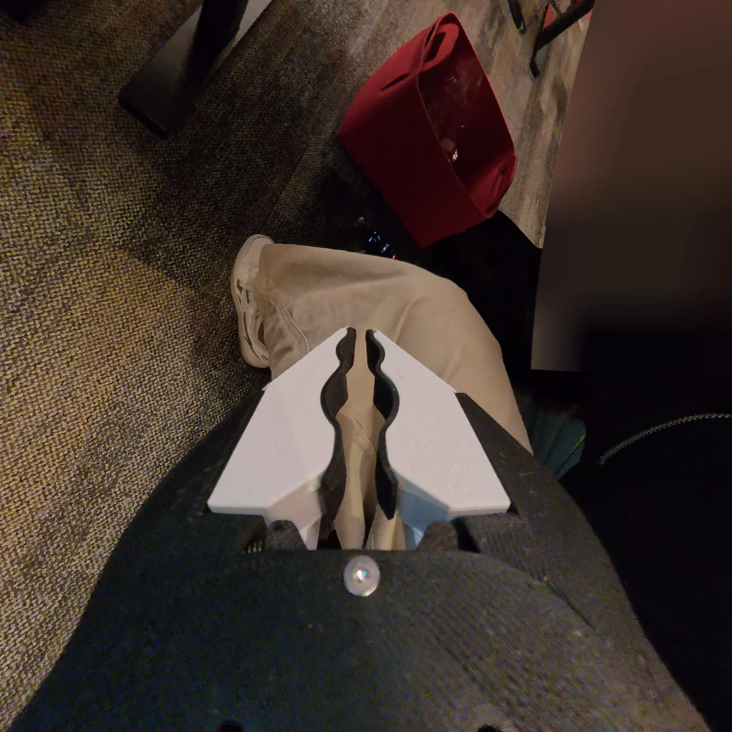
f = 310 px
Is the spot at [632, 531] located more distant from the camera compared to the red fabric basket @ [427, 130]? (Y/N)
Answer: N
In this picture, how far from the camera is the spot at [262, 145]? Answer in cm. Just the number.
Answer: 70.5
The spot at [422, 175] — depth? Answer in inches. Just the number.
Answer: 31.5
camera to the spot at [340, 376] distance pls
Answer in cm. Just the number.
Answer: 10.4
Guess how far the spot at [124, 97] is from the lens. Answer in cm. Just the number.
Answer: 52.3
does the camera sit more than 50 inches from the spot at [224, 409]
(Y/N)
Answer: N
